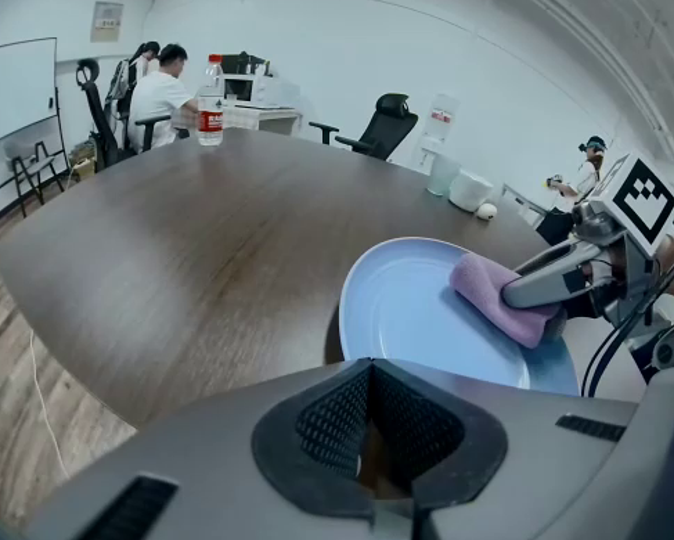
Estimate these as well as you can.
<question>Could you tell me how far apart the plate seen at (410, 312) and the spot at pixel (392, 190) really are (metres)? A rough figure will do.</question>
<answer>0.35 m</answer>
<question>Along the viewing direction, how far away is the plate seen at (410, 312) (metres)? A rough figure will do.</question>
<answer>0.19 m</answer>
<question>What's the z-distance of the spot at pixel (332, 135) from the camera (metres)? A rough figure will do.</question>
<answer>2.24 m</answer>
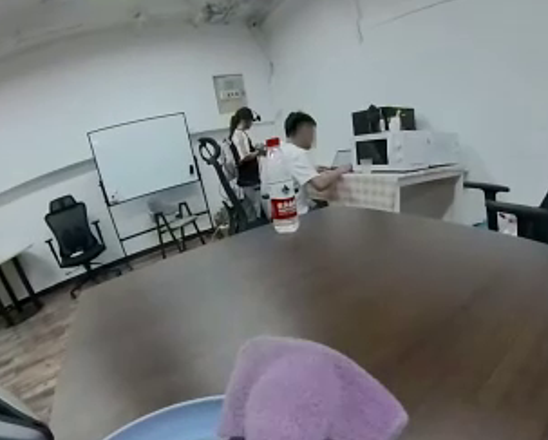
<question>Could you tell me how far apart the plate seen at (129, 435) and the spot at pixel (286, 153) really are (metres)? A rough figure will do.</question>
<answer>2.01 m</answer>
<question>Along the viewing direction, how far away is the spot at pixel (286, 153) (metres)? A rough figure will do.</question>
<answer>2.04 m</answer>
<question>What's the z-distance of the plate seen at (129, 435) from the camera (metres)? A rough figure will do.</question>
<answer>0.14 m</answer>
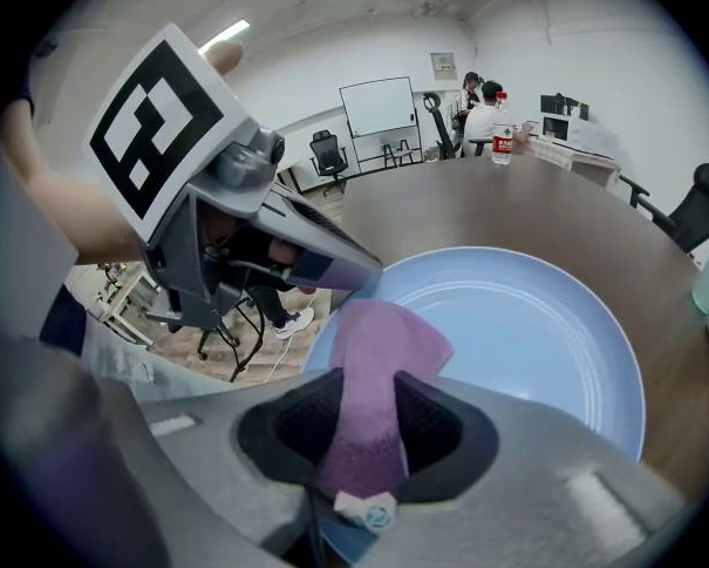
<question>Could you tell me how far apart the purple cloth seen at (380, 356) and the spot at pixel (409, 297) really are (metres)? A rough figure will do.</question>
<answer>0.07 m</answer>
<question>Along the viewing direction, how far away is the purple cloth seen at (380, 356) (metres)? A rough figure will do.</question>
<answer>0.11 m</answer>
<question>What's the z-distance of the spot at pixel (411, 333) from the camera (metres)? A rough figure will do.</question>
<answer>0.12 m</answer>
